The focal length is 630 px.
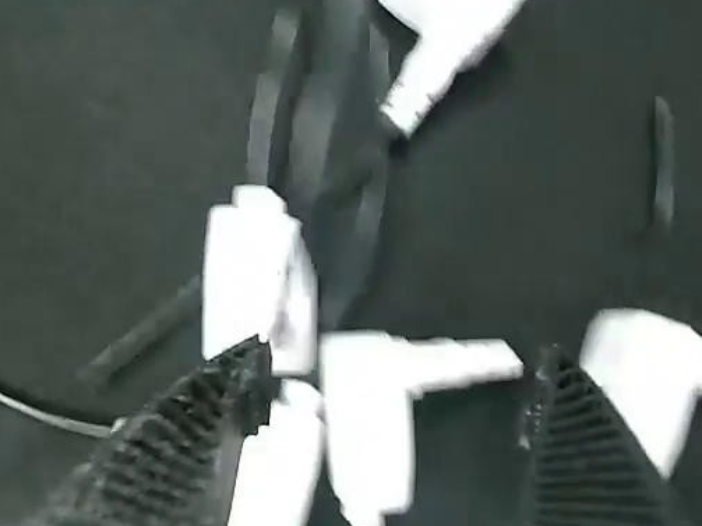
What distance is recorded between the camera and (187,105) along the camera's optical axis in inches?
8.53

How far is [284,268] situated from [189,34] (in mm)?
96

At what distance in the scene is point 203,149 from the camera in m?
0.215

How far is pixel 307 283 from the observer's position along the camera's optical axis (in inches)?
7.93

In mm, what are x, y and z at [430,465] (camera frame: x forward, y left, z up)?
(208, -26, -66)

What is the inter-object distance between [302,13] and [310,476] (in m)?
0.157

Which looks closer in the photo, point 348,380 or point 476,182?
point 348,380

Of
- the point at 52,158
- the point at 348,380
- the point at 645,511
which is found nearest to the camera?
the point at 645,511

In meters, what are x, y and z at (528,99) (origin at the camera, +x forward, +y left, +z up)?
(0.230, -0.063, 0.058)

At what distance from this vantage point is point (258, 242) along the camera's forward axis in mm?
186

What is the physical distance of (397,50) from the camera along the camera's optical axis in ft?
0.747

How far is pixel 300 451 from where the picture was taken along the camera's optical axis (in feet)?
0.596

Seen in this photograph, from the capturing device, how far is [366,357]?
0.600 ft

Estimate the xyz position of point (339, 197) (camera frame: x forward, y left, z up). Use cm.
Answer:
(21.7, 0.4, 2.3)

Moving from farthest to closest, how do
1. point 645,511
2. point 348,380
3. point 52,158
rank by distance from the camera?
point 52,158
point 348,380
point 645,511

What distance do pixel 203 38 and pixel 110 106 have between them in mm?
40

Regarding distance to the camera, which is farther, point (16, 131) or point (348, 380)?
point (16, 131)

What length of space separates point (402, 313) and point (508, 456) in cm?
5.8

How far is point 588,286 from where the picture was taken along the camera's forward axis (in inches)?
8.74

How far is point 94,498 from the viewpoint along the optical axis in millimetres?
85

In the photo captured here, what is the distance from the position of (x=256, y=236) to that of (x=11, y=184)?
0.089 metres

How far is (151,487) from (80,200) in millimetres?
144

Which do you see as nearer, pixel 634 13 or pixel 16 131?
pixel 16 131
